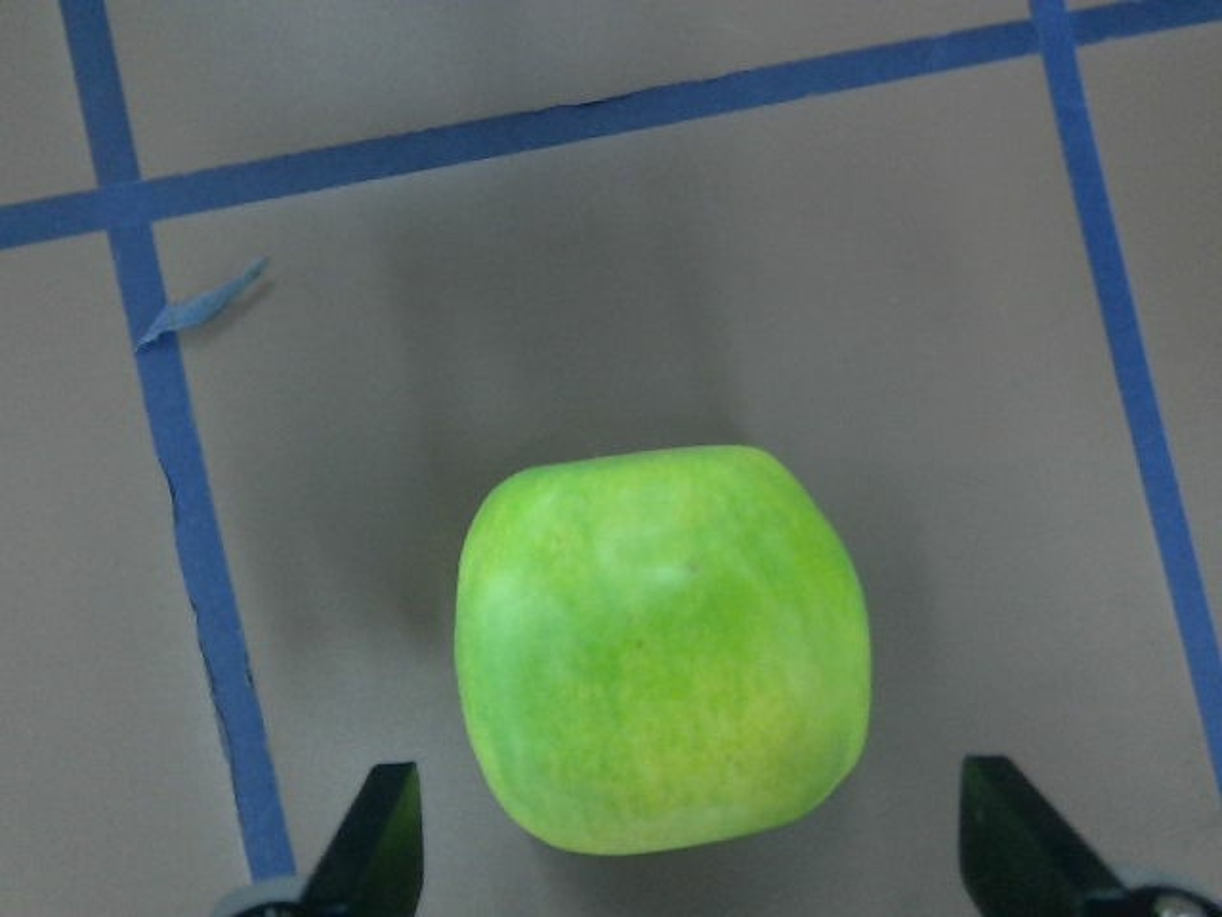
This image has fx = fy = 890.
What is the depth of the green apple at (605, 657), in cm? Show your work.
Actual size: about 8.3 cm
Edges: (456, 677), (867, 623)
Size in the image = sqrt((867 - 456)^2 + (677 - 623)^2) = 415 px
Depth = focal length * actual size / size in the image = 890 * 8.3 / 415 = 17.8 cm
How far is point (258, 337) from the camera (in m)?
0.207
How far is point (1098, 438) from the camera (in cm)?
23.0
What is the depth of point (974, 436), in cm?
22.6
